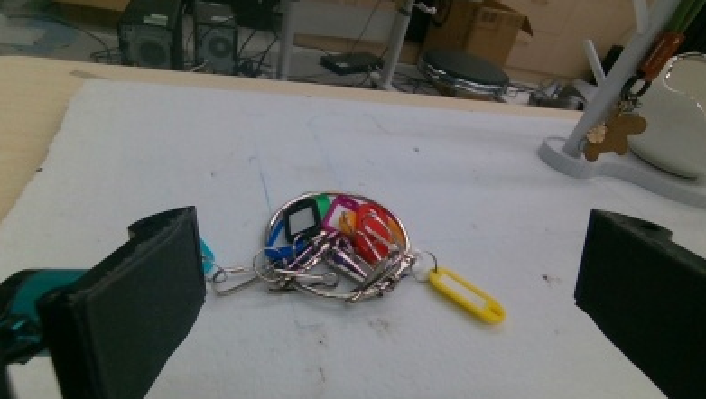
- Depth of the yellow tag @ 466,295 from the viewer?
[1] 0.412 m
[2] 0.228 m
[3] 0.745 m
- 2
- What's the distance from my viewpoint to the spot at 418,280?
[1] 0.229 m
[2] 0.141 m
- 1
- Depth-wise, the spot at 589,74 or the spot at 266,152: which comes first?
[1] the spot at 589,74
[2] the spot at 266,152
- 2
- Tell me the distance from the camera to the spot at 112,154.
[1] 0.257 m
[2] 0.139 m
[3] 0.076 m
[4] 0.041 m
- 1
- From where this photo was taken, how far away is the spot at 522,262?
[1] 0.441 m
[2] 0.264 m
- 2
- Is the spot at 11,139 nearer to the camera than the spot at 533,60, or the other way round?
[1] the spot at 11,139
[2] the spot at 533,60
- 1
